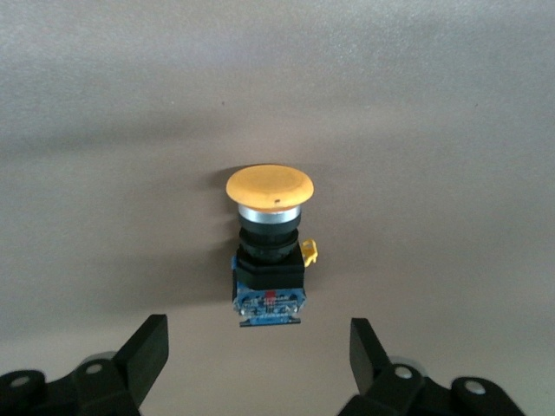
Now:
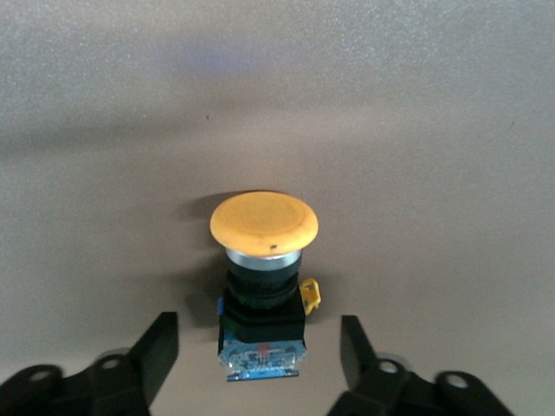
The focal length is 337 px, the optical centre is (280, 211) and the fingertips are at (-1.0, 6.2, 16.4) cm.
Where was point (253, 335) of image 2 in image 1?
[262, 282]
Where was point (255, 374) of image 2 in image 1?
[263, 321]
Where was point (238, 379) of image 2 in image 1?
[249, 324]
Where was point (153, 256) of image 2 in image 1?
[177, 223]
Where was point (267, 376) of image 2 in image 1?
[273, 322]
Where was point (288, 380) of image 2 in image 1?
[291, 327]
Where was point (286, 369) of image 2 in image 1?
[290, 316]
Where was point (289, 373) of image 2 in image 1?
[292, 320]
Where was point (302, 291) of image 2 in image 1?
[302, 248]
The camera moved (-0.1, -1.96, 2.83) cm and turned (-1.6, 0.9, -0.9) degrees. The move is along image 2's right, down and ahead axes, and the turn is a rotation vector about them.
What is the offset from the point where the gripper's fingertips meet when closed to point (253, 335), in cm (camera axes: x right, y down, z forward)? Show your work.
Match in image 1: (262, 282)
Lens distortion: small
With the camera's turn undone = (262, 282) rotated by (1.6, -0.9, 0.9) degrees = (256, 272)
Parallax in y = 272 - 335 = -63 px
Pixels from centre = 272 - 211 = 61 px
Depth = (focal length · move down - pixels from centre · move ahead) / parallax = (337 · (-1.96) - 61 · 2.83) / (-63) = (-660.52 - 172.63) / (-63) = -833.15 / (-63) = 13.2 cm
Right of the camera = (x - centre x) · depth / focal length = (253 - 280) · 13.2 / 337 = -1.1 cm
Down from the camera = (y - centre y) · depth / focal length = (335 - 211) · 13.2 / 337 = 4.9 cm
From the fingertips = (right, down, depth) - fingertips = (-1.1, 4.9, 13.2) - (-1.0, 6.2, 16.4) = (-0.1, -1.3, -3.2) cm
Between the fingers? maybe
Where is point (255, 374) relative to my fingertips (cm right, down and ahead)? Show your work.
Match in image 1: (263, 321)
Lens distortion: small
With the camera's turn undone = (263, 321) rotated by (1.6, -0.9, 0.9) degrees = (256, 310)
Parallax in y = 310 - 374 = -64 px
Pixels from centre = 310 - 211 = 99 px
Depth = (focal length · move down - pixels from centre · move ahead) / parallax = (337 · (-1.96) - 99 · 2.83) / (-64) = (-660.52 - 280.17) / (-64) = -940.69 / (-64) = 14.7 cm
Right of the camera = (x - centre x) · depth / focal length = (255 - 280) · 14.7 / 337 = -1.1 cm
Down from the camera = (y - centre y) · depth / focal length = (374 - 211) · 14.7 / 337 = 7.1 cm
From the fingertips = (right, down, depth) - fingertips = (-1.1, 7.1, 14.7) - (-1.0, 6.2, 16.4) = (-0.1, 0.9, -1.7) cm
Between the fingers? yes
